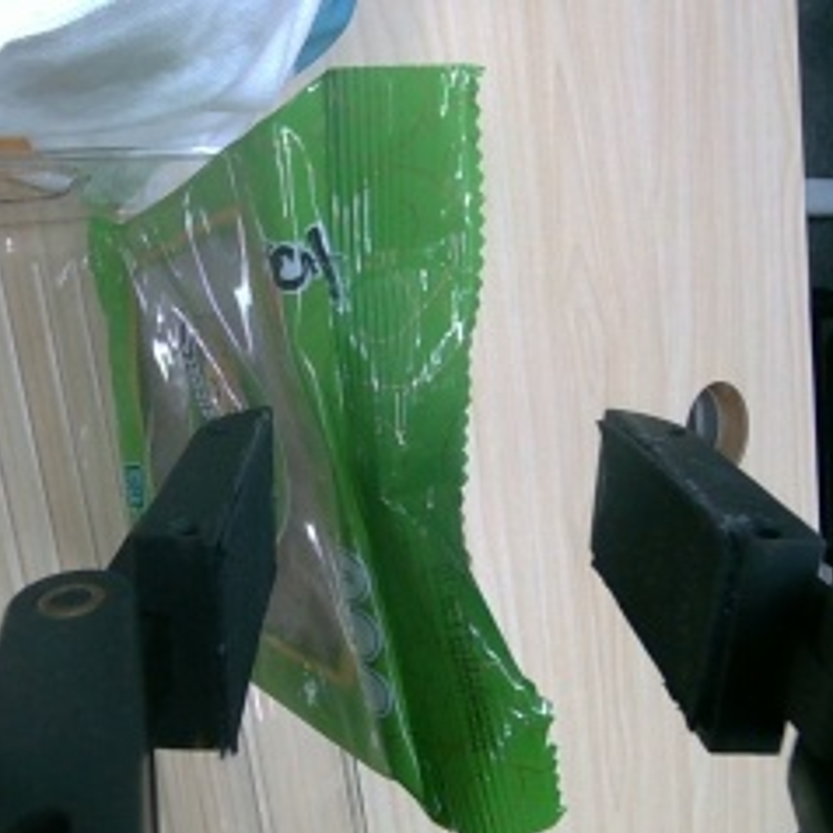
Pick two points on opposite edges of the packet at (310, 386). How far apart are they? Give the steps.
True size: about 9.9 cm
Opposite edges: (279, 112), (351, 749)
Size in the image = sqrt((351 - 279)^2 + (749 - 112)^2) = 641 px
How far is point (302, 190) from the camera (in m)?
0.106
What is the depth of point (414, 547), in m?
0.091
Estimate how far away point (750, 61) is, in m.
0.365
